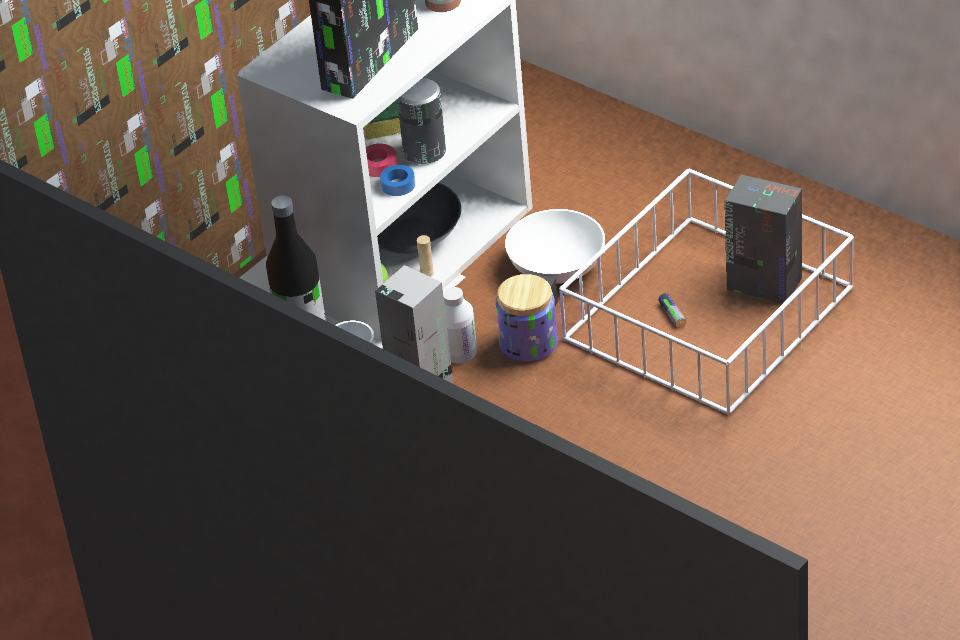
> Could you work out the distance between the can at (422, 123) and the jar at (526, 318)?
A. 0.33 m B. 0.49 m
A
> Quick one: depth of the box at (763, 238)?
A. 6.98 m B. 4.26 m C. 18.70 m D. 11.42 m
B
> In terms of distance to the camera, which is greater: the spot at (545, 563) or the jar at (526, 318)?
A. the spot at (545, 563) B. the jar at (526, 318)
B
